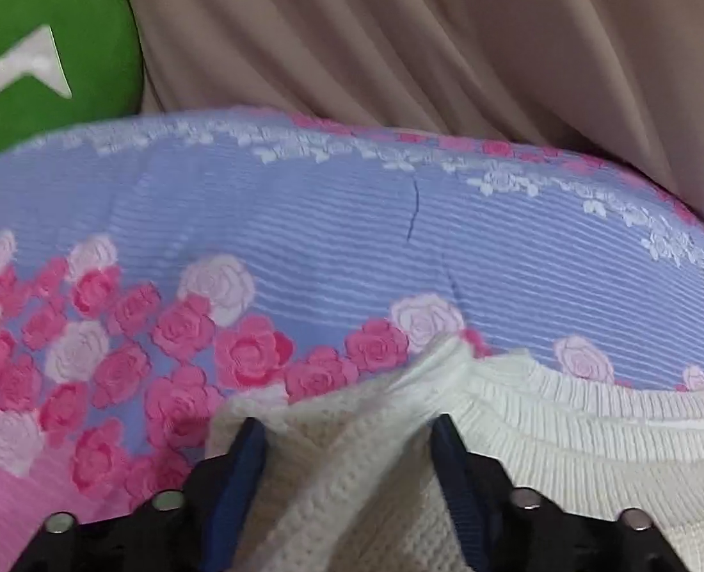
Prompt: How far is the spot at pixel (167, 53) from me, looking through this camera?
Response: The camera is 13.8 inches from the spot at pixel (167, 53).

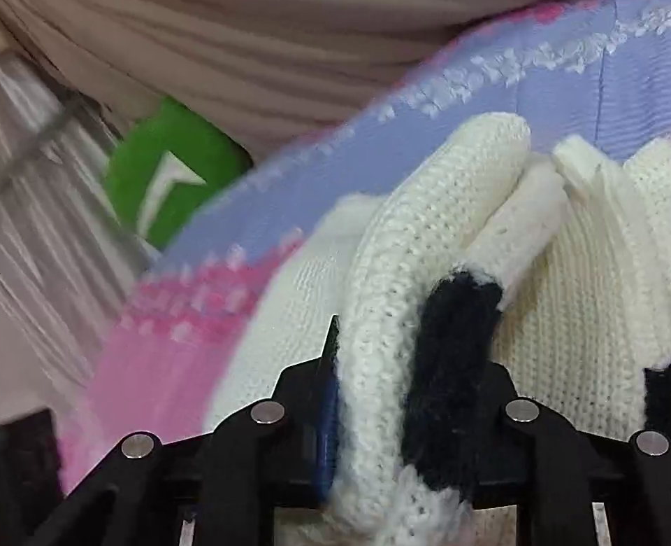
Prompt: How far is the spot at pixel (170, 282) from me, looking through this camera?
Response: The camera is 28.2 inches from the spot at pixel (170, 282).

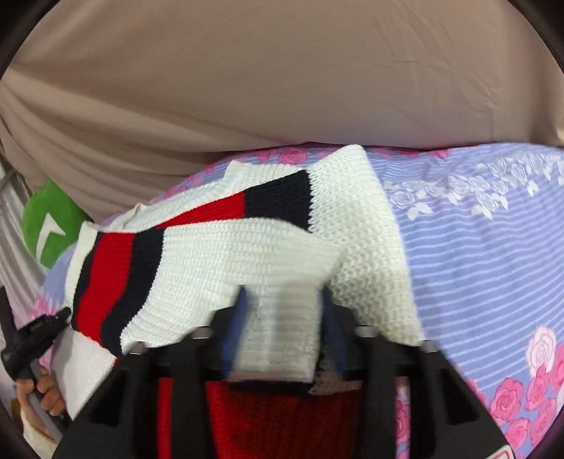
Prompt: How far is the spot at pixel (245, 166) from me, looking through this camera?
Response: The camera is 9.3 inches from the spot at pixel (245, 166).

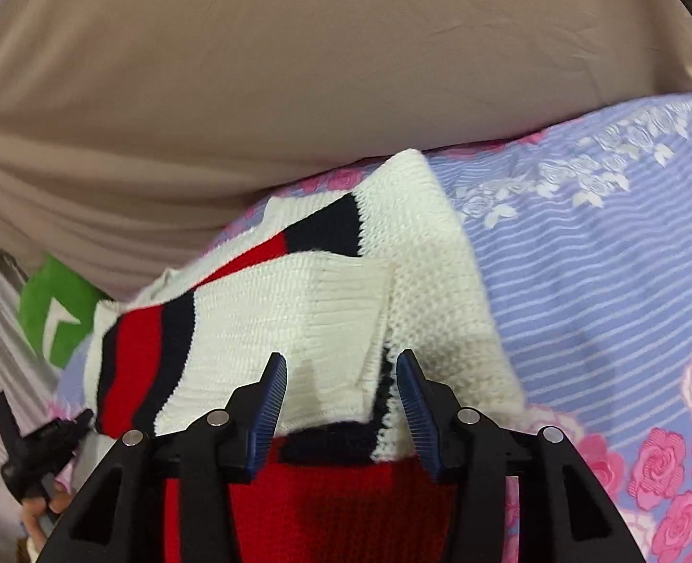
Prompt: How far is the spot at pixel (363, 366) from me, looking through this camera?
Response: The camera is 5.0 inches from the spot at pixel (363, 366).

